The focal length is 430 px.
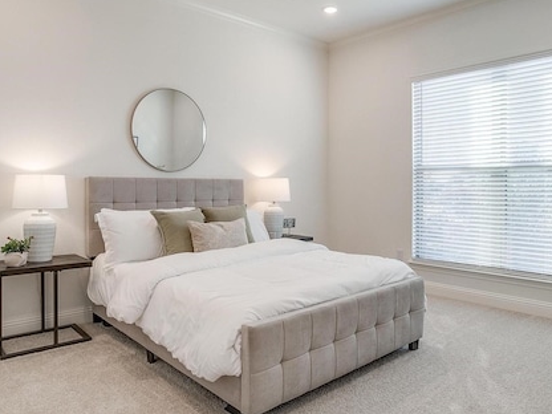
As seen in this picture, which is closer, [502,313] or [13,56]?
[13,56]

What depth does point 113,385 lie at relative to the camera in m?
2.66

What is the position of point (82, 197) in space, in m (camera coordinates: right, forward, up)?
(-1.66, 3.78, 0.09)

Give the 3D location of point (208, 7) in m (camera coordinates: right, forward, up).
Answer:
(-0.69, 4.43, 2.07)

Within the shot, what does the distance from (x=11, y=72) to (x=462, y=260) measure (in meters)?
4.48

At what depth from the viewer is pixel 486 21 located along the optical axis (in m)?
4.20

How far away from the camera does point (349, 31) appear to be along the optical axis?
17.0ft

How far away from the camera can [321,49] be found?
18.6 ft

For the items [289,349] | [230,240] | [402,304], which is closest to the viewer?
[289,349]

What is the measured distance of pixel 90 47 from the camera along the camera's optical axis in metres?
3.75

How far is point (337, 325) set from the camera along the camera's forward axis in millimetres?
2536

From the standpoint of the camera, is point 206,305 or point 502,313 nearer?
point 206,305

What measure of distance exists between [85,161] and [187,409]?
235 cm

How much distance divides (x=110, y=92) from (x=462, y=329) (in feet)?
12.0

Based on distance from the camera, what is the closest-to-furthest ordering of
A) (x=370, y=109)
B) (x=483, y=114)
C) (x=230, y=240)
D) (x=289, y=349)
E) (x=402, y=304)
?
(x=289, y=349) → (x=402, y=304) → (x=230, y=240) → (x=483, y=114) → (x=370, y=109)

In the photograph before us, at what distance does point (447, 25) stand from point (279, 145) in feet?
7.41

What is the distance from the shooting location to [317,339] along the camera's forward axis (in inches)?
95.4

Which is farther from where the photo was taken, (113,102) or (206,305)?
(113,102)

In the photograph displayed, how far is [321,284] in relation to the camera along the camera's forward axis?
2.63 metres

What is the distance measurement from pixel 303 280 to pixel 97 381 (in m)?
1.39

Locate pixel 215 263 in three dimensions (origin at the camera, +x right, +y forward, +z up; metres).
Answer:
(-0.43, 3.16, -0.40)

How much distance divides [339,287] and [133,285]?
136cm

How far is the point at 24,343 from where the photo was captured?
3354 mm
